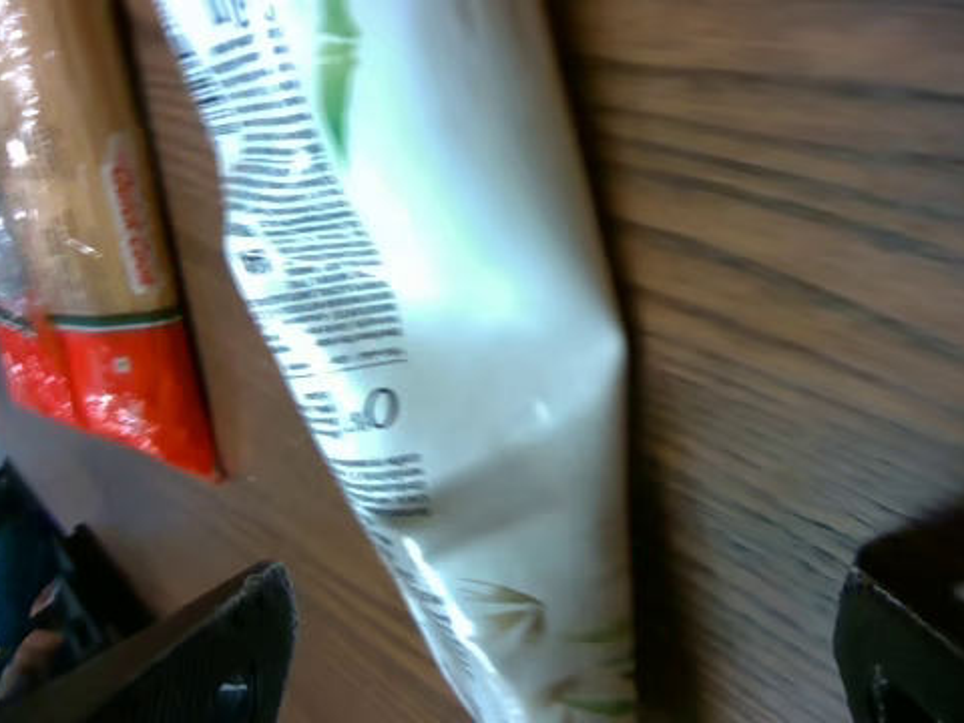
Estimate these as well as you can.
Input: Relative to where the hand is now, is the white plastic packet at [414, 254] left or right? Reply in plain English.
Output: My answer: left.
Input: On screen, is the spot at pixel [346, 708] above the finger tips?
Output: No.
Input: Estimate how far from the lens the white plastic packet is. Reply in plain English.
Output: Roughly 8.9 cm from the viewpoint.
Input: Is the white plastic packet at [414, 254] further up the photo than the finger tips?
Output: Yes.
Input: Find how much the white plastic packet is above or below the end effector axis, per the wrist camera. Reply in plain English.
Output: Go 4.7 cm up.
